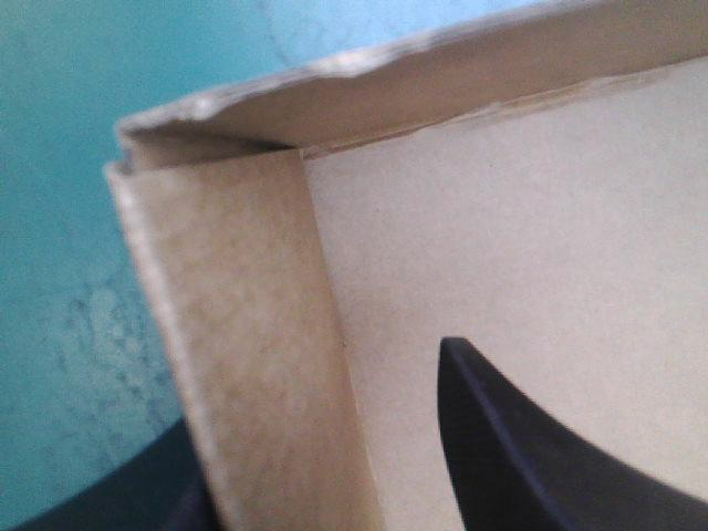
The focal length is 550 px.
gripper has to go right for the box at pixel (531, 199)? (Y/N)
Y
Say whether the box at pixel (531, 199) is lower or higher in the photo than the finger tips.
higher
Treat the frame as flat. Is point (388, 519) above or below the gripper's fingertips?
below
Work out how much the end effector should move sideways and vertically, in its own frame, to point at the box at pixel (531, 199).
right by 0.056 m; up by 0.022 m
